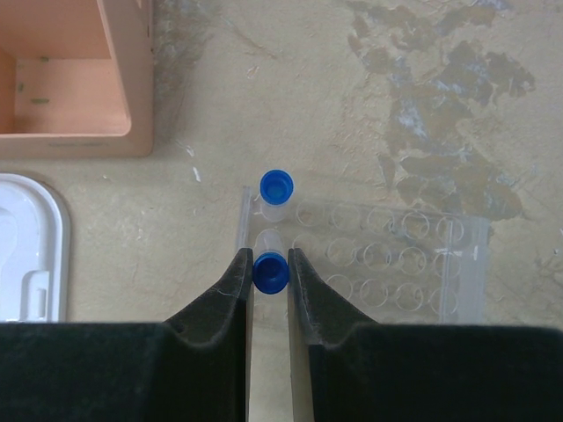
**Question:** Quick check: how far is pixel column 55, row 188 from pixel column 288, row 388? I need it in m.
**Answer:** About 0.181 metres.

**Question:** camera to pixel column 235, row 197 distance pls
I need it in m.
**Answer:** Depth: 0.231 metres.

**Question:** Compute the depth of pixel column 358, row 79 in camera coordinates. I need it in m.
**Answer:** Maybe 0.244 metres.

